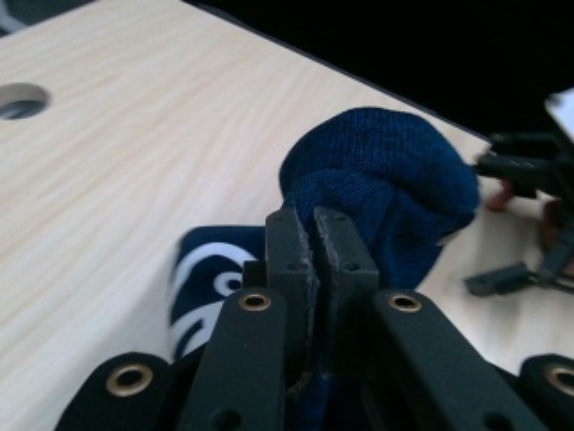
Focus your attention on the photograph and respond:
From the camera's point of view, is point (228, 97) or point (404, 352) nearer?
point (404, 352)

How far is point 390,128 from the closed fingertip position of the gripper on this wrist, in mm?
62

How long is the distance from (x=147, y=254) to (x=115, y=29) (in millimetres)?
285

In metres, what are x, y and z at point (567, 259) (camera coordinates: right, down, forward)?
(0.176, 0.028, 0.250)

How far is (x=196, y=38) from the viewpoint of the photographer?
1.389 feet

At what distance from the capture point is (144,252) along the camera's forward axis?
0.253 metres

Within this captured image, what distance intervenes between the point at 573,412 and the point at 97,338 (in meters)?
0.220

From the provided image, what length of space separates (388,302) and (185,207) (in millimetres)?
228

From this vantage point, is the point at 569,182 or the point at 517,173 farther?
the point at 517,173

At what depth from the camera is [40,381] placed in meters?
0.194

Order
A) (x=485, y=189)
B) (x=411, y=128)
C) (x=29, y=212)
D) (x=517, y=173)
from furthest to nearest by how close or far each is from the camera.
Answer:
(x=485, y=189) > (x=517, y=173) > (x=29, y=212) > (x=411, y=128)

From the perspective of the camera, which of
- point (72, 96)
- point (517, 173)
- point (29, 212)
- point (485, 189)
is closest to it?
point (29, 212)

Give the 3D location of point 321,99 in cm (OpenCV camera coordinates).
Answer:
(3.5, -11.8, 40.0)

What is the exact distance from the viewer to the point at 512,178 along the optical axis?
0.295 meters

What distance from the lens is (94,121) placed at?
1.037 feet

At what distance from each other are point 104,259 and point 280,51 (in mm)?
310

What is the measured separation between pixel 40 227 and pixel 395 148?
0.751 ft

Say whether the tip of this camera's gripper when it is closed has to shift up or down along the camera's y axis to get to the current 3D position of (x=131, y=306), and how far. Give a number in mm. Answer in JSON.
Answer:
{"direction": "down", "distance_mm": 47}

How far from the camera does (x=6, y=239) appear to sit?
23.7cm

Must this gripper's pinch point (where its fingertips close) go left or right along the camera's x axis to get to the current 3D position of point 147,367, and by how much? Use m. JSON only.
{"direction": "left", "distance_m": 0.026}

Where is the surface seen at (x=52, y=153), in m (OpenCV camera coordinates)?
(-0.177, -0.047, 0.287)

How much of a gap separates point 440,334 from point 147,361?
0.157 ft

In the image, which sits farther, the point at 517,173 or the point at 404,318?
the point at 517,173

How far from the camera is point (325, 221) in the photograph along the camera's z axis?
112mm

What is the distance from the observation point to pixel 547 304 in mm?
297

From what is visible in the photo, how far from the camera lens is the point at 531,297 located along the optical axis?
0.298 meters

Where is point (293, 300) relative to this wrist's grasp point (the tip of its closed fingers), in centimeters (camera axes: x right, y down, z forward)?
(-0.4, 1.1, -3.0)
